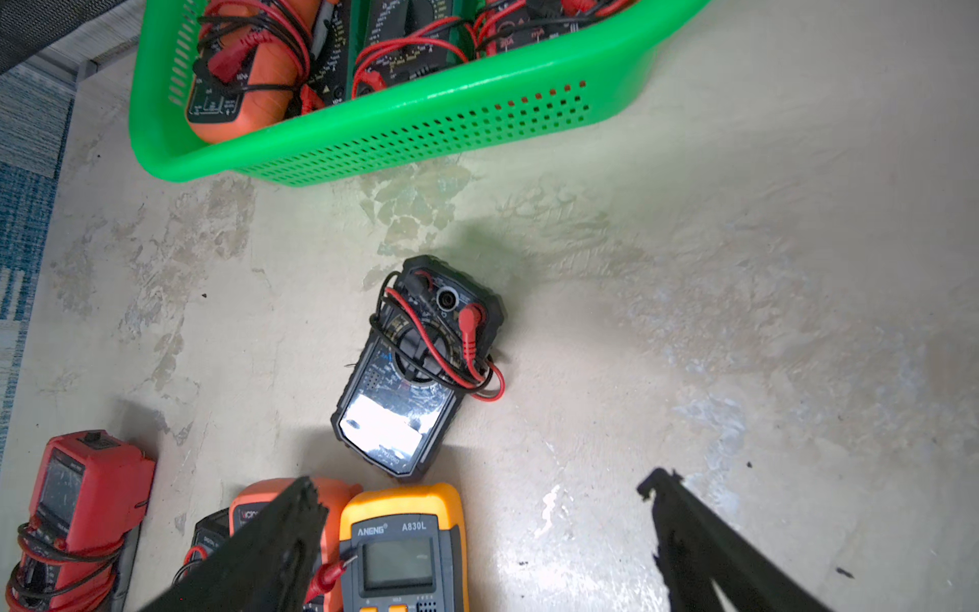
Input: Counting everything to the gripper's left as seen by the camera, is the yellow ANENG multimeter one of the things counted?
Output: Yes.
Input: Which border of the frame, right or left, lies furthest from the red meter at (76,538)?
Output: Right.
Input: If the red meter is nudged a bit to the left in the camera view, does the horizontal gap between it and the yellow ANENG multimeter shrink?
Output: No.
